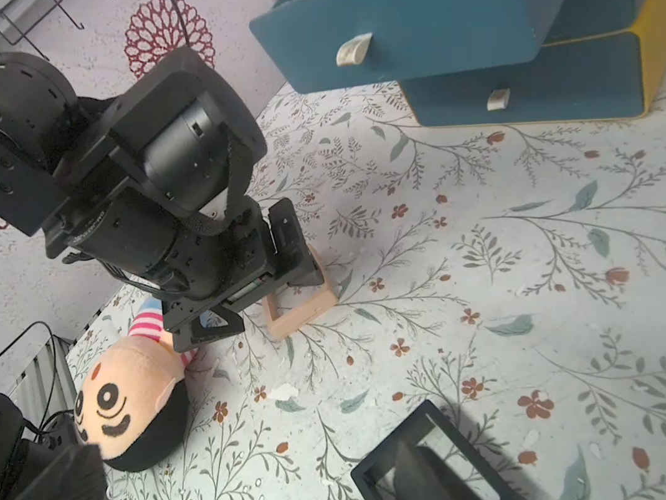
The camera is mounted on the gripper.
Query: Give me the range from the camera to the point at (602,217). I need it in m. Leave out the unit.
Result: 0.335
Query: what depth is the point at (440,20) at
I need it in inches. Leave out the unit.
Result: 9.1
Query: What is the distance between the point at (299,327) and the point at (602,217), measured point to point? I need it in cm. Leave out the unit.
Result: 24.5
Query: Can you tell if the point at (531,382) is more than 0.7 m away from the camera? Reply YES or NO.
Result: NO
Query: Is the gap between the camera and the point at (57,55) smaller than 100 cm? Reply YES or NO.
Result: YES
